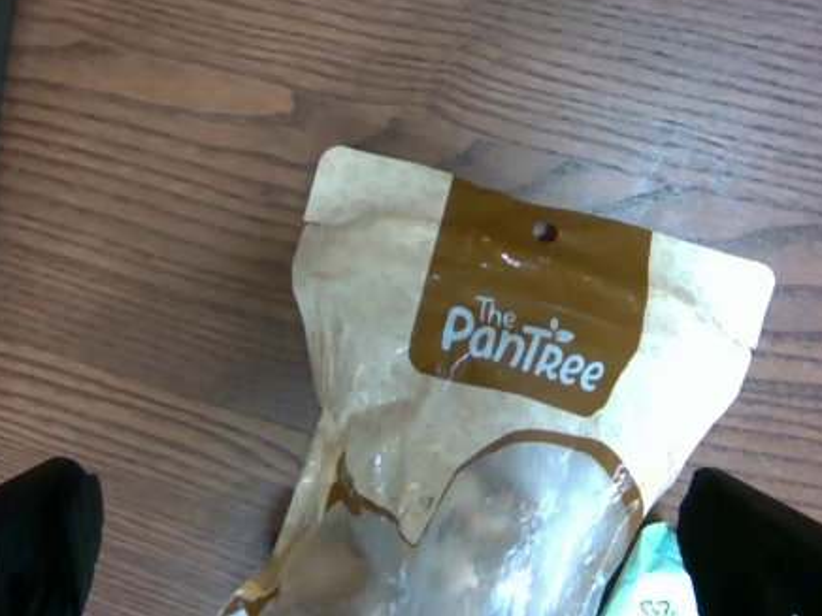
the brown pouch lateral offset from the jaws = right by 45 mm
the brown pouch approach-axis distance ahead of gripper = 86 mm
